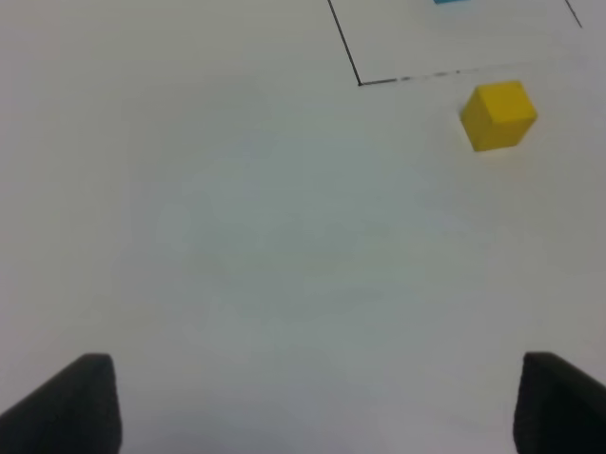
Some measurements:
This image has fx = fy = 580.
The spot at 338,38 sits 53 cm from the camera.
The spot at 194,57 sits 51 cm from the camera.
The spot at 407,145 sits 48 cm from the camera.
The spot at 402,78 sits 51 cm from the camera.
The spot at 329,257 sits 43 cm from the camera.
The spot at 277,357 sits 39 cm from the camera.
